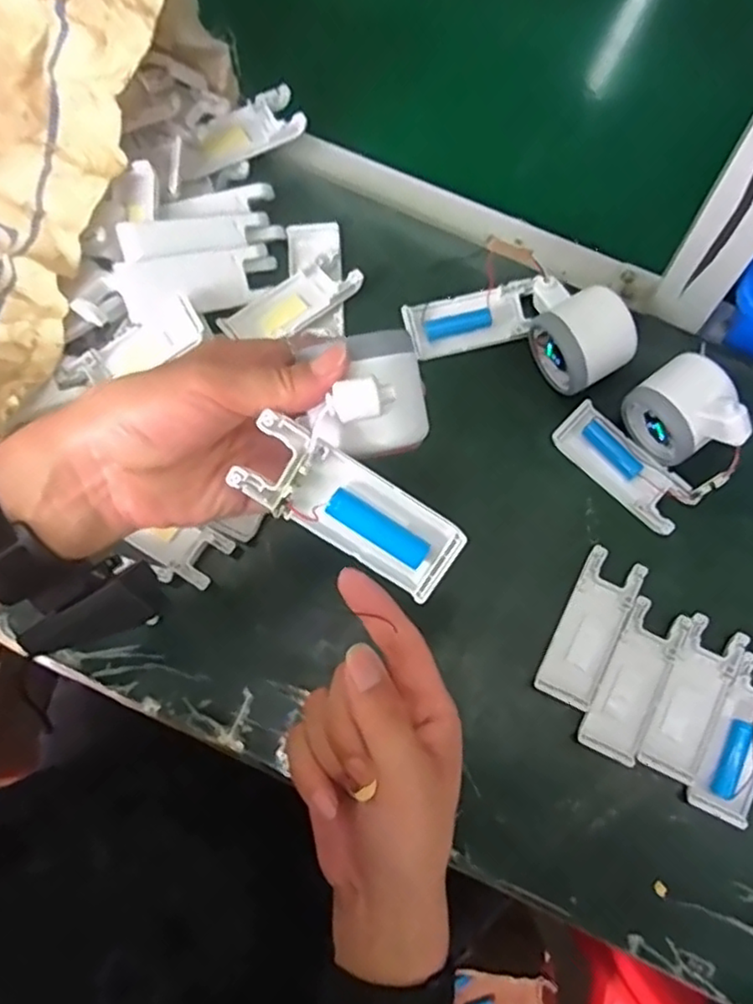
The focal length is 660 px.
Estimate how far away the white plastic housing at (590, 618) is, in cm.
43.6
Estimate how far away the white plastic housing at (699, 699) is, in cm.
43.3
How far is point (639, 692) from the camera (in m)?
0.430
